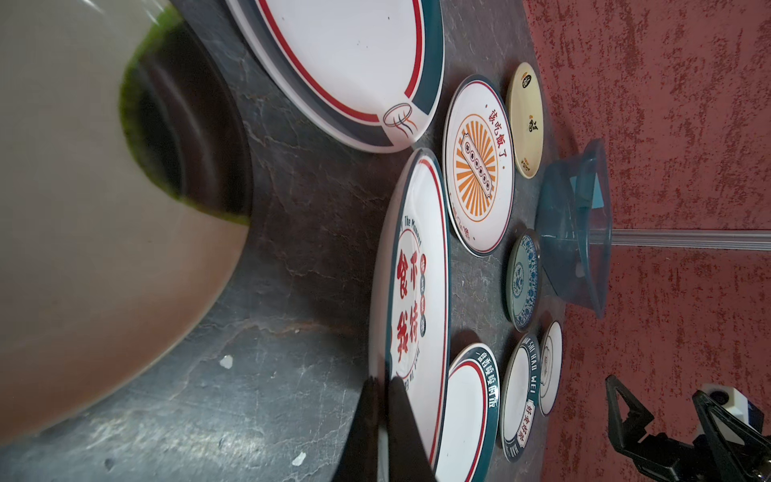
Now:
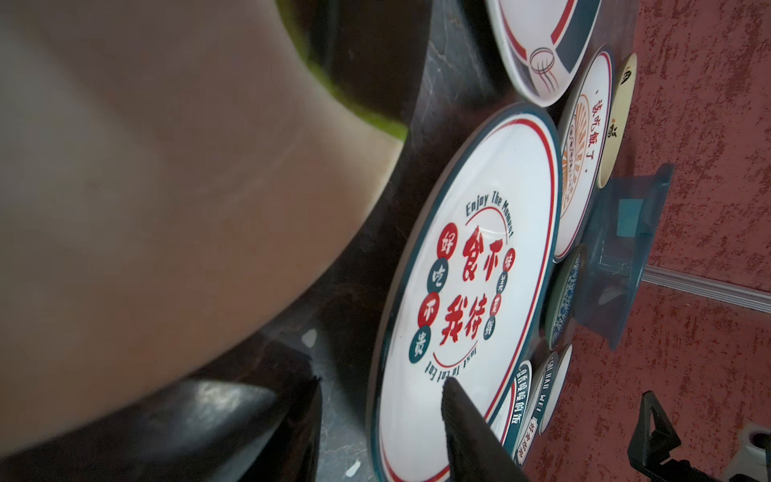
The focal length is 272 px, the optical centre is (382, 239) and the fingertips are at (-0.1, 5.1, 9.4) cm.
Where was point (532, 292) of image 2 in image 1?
[443, 286]
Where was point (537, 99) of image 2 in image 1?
[387, 149]
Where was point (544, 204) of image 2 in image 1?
[436, 212]
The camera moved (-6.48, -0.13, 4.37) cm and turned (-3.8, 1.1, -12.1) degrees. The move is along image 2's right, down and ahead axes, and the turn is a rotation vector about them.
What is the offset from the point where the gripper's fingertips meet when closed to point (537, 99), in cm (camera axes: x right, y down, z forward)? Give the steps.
Same point in image 1: (387, 149)
Lens distortion: small
Corrected for the turn = (387, 149) rotated by (3.8, -1.1, 12.1) degrees = (403, 131)
Shift in x = 403 − 537 = -134 px
Pixels from centre = 403 − 382 = 21 px
Depth = (focal length × move right − pixels from centre × move ahead) ÷ shift = (272 × (-6.48) − 21 × 4.37) ÷ (-134) = (-1762.56 − 91.77) ÷ (-134) = -1854.33 ÷ (-134) = 13.8 cm
Right of the camera ≈ 7.9 cm
Down from the camera ≈ -6.6 cm
From the fingertips = (right, down, depth) − fingertips = (7.9, -6.6, 13.8) − (-0.1, 5.1, 9.4) = (8.0, -11.7, 4.4) cm
Between the fingers? no
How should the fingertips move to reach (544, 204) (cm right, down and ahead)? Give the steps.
Same point in image 1: (436, 212)
Lens distortion: small
Corrected for the turn = (436, 212) rotated by (3.8, -1.1, 12.1) degrees = (437, 205)
Shift in x = 437 − 544 = -107 px
Pixels from centre = 437 − 382 = 55 px
Depth = (focal length × move right − pixels from centre × move ahead) ÷ shift = (272 × (-6.48) − 55 × 4.37) ÷ (-107) = (-1762.56 − 240.35) ÷ (-107) = -2002.91 ÷ (-107) = 18.7 cm
Right of the camera = (x − centre x) × depth ÷ focal length = (544 − 382) × 18.7 ÷ 272 = 11.1 cm
Down from the camera = (y − centre y) × depth ÷ focal length = (204 − 239) × 18.7 ÷ 272 = -2.4 cm
From the fingertips = (right, down, depth) − fingertips = (11.1, -2.4, 18.7) − (-0.1, 5.1, 9.4) = (11.2, -7.5, 9.3) cm
Between the fingers? no
